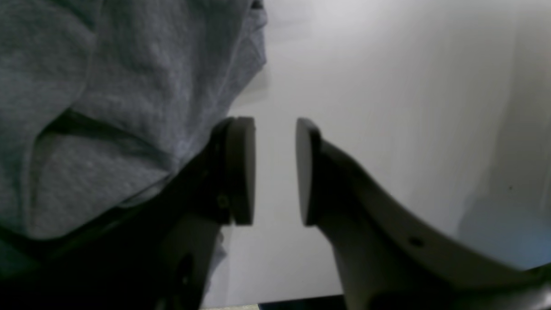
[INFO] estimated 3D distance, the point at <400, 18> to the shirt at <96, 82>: 0.252 m
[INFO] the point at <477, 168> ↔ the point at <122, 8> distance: 0.391 m
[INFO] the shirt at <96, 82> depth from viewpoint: 0.139 m
